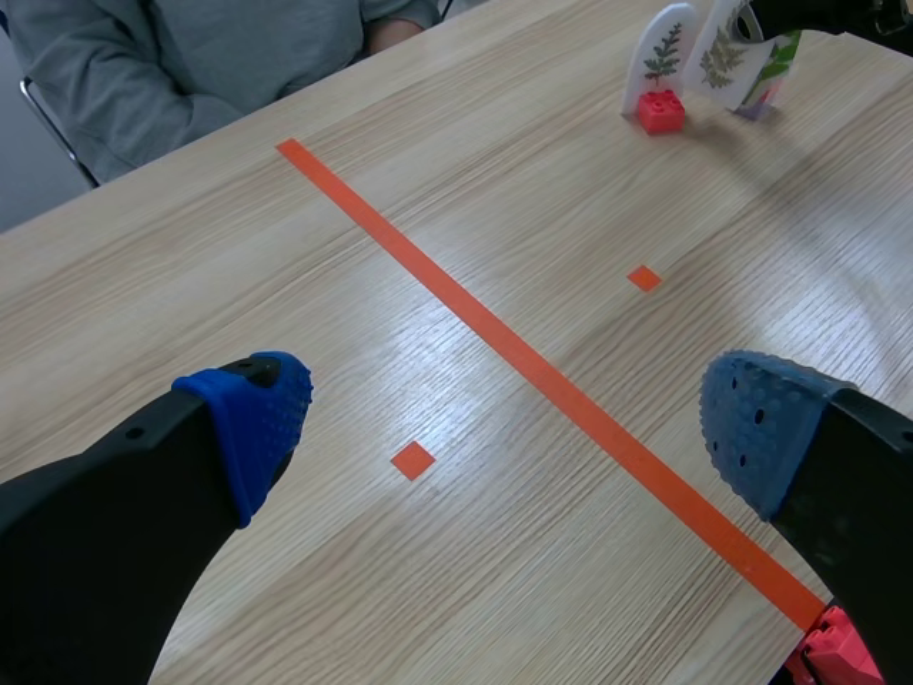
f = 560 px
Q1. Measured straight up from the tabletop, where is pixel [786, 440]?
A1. 0.245m

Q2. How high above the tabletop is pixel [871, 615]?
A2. 0.240m

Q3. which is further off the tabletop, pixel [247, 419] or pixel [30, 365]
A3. Pixel [247, 419]

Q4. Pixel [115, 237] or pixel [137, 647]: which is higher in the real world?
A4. Pixel [137, 647]

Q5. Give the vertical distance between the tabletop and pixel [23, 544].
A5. 0.273m

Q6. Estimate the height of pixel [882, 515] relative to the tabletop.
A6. 0.252m

